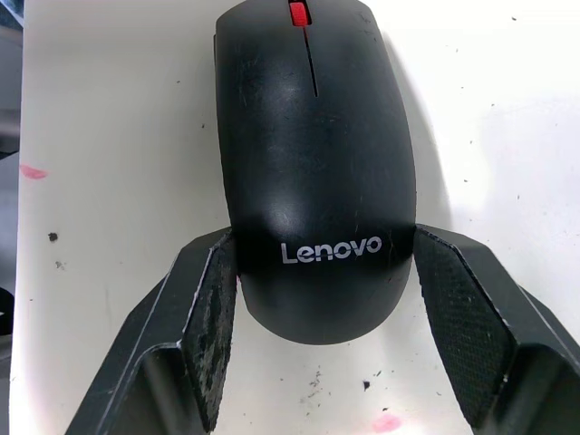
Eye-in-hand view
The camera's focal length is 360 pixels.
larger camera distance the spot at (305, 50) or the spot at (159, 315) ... the spot at (305, 50)
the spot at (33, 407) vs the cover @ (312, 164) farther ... the spot at (33, 407)
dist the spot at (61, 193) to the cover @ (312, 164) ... 9.3 cm
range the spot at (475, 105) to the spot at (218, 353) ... 12.7 cm
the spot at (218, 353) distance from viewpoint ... 7.3 cm
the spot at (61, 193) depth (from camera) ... 12.4 cm
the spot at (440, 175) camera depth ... 13.1 cm
